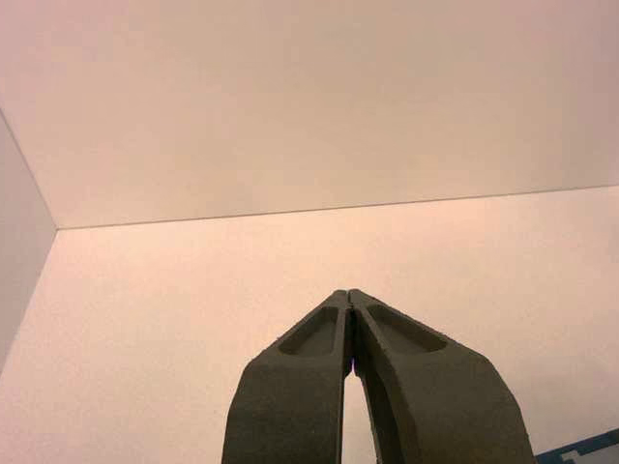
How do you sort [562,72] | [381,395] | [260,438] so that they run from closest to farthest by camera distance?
1. [260,438]
2. [381,395]
3. [562,72]

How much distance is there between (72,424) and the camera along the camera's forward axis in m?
0.43

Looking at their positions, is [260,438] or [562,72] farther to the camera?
[562,72]

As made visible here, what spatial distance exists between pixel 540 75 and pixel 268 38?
0.38 m

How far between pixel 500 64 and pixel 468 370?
58.0 centimetres

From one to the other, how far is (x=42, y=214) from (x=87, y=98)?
192mm

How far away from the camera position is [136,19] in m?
0.45

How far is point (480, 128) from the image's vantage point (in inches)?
24.35

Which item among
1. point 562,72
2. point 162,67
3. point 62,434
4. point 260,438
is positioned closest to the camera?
point 260,438

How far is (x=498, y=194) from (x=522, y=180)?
45 mm

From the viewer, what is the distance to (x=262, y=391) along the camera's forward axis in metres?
0.07

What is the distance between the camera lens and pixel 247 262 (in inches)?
23.53

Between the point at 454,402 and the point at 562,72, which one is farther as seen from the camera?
the point at 562,72

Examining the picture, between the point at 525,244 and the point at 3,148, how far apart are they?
2.363 ft

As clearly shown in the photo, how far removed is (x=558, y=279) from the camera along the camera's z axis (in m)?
0.59

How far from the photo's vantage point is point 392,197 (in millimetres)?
687

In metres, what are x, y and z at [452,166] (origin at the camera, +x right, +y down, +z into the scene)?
(0.228, -0.104, 0.661)

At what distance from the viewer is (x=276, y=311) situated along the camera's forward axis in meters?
0.54

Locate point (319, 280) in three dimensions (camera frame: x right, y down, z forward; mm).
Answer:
(15, 68, 578)

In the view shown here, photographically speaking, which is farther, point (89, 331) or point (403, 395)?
point (89, 331)

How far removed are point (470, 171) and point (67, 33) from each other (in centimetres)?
57.7

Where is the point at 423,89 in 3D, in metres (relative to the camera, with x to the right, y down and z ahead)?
(0.154, -0.192, 0.560)

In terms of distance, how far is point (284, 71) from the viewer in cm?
51.4
